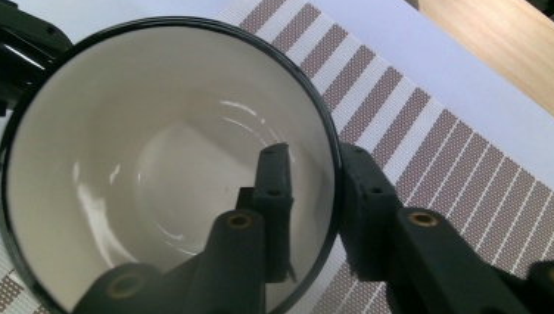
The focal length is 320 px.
Pixel (426, 117) lies at roughly 8 in from the camera.
The segment joining pixel (345, 2) and pixel (492, 280) has a length of 8 in.
Relative to the camera, pixel (370, 50) sits at a depth of 8 in.
Pixel (243, 11) and pixel (550, 128) sit about 9 in from each other.
The camera's distance to pixel (550, 128) is greater than its distance to pixel (492, 280) by 6 in.
The distance between the lens and pixel (345, 2) is 8 in.
